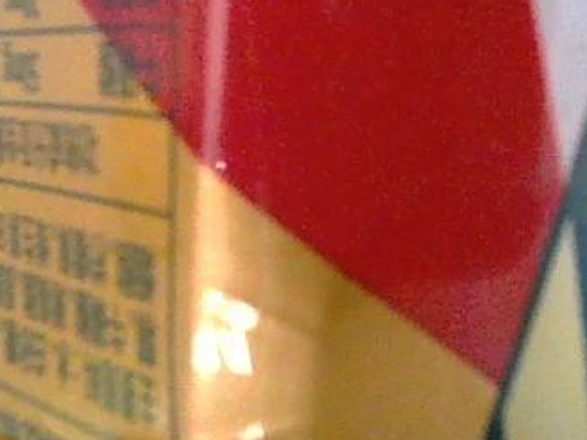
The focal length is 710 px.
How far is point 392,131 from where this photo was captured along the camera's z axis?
0.131 feet

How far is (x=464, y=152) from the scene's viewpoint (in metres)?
0.04

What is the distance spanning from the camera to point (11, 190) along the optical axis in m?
0.05

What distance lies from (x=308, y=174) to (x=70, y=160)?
1.6cm

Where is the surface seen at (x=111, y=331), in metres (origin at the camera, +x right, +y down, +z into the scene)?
(-0.011, 0.007, 0.044)

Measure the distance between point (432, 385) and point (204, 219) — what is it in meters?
0.02

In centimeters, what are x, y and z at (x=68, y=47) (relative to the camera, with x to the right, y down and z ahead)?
(-1.4, -1.1, 4.4)

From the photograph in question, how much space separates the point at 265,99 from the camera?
0.123ft

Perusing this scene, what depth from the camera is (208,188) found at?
0.04m

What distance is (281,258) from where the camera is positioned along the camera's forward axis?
3.9 centimetres

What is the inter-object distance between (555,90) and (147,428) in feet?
0.11

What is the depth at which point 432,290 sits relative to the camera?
0.04m

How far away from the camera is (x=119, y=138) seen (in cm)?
4.2

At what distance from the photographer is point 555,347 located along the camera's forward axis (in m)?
0.05

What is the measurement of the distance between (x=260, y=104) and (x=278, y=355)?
14 millimetres

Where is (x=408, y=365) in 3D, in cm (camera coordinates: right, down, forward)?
(0.7, 0.9, 4.2)
